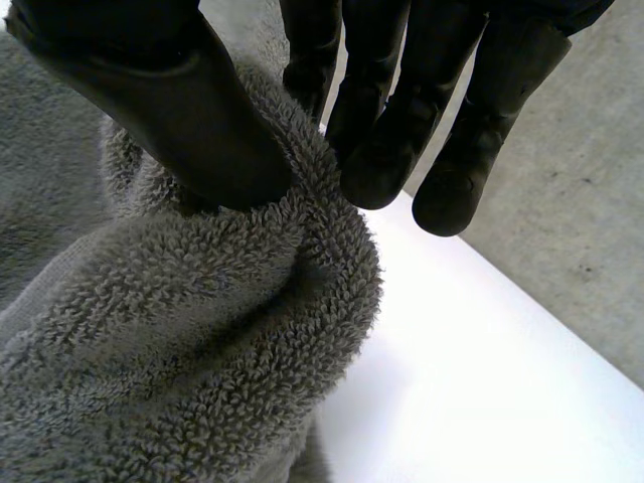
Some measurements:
Q: Give the depth of the spot at [513, 300] relative to the camera.
A: Estimated at 0.528m.
Q: The spot at [462, 325] from the spot at [420, 365], distance?
A: Approximately 0.095m.
Q: How much more remote from the camera is the spot at [407, 228] than the spot at [438, 412]?
A: 0.208m, approximately.
Q: Distance of the spot at [462, 325] from the lens?
A: Roughly 0.445m from the viewpoint.
Q: Which is closer to where the photo was taken from, the spot at [420, 365] or the spot at [586, 55]?
A: The spot at [420, 365] is the nearer one.
Q: How far is the spot at [598, 71] from where the picture was taken?
A: Approximately 0.497m.
Q: Roughly how far is the spot at [438, 412] from the spot at [598, 71] in the actual scene?
A: Close to 0.466m.
